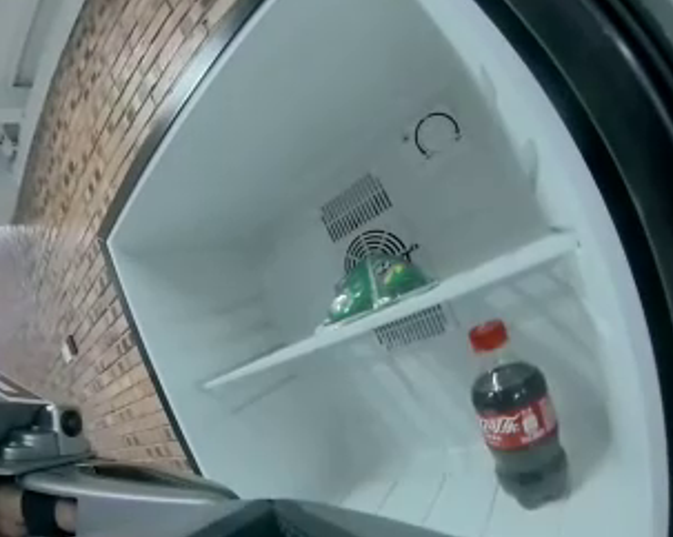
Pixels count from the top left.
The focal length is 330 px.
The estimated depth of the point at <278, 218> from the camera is 16.9 in.
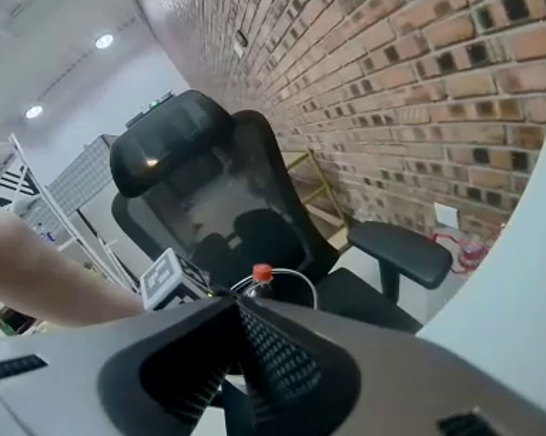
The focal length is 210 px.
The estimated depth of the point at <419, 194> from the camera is 27.4 in.
